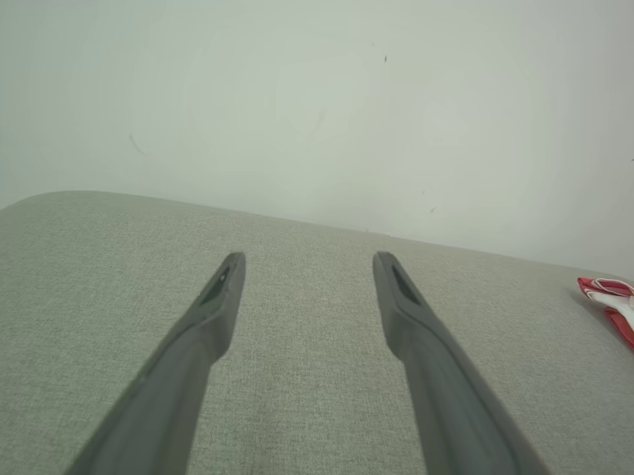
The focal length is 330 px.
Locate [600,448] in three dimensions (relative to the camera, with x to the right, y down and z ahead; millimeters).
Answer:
(211, 157, 237)

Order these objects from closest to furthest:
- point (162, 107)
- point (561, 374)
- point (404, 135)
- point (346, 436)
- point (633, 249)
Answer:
point (346, 436) → point (561, 374) → point (162, 107) → point (404, 135) → point (633, 249)

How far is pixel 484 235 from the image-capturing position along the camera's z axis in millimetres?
686

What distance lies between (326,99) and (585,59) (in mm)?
448

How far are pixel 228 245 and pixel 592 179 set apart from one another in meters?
0.72

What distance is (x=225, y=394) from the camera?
8.10 inches

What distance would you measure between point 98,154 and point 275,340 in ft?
1.64

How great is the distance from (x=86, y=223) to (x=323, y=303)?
0.27 meters

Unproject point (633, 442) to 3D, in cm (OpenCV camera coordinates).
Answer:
(24.9, 16.1, 24.8)

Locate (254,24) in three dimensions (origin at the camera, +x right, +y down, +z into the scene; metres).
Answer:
(-0.094, -0.320, 0.465)

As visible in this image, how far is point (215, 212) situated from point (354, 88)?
306 mm

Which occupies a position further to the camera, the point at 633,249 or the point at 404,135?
the point at 633,249

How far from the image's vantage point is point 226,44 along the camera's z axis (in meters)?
0.47

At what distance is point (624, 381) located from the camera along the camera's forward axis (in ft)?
0.99

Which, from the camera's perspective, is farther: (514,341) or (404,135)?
(404,135)

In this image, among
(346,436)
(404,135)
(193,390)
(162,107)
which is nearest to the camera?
(193,390)

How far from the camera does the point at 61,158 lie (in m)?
0.53

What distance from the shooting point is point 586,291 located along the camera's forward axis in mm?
417

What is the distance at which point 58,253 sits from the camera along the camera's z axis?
0.28 meters

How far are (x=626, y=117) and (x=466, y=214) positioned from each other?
338mm

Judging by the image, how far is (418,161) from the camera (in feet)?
1.95

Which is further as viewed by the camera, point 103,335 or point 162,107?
point 162,107

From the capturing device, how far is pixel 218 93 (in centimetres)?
50.5
